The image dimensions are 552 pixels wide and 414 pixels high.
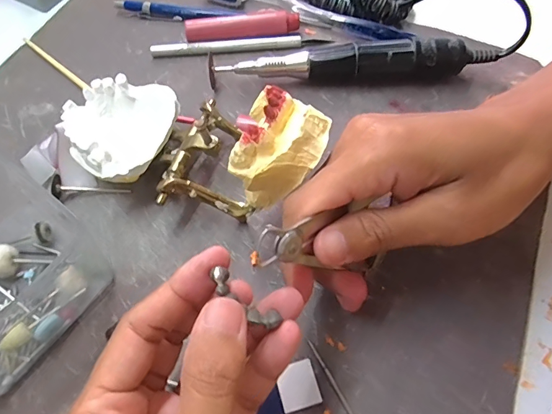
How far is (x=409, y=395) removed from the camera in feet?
0.67

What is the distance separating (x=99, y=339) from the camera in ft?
0.71

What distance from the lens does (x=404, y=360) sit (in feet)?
0.70

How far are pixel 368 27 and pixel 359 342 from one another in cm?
23.0

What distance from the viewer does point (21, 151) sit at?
276mm

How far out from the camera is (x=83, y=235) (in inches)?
9.51

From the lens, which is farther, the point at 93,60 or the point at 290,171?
the point at 93,60

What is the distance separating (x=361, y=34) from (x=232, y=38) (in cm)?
9.9

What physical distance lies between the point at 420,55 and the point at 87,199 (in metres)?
0.24

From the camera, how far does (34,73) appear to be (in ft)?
1.00

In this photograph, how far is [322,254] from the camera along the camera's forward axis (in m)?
0.17

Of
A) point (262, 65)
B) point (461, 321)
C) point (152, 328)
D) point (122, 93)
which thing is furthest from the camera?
point (262, 65)

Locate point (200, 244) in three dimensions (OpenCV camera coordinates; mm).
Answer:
(-45, 22, 243)

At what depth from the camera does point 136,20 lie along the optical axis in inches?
13.10

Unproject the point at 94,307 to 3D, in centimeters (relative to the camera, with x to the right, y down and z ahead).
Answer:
(-10.1, 5.6, 22.5)

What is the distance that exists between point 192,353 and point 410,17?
31.7 centimetres

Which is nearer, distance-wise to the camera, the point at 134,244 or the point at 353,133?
the point at 353,133

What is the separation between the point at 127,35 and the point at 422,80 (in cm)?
23.0

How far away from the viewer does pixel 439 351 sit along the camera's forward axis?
21.4cm

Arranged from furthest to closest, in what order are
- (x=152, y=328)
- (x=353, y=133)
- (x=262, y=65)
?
(x=262, y=65) > (x=353, y=133) > (x=152, y=328)

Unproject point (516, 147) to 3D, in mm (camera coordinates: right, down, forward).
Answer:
(101, -25, 177)

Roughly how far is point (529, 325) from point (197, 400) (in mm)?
186

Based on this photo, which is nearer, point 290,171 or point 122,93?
point 290,171
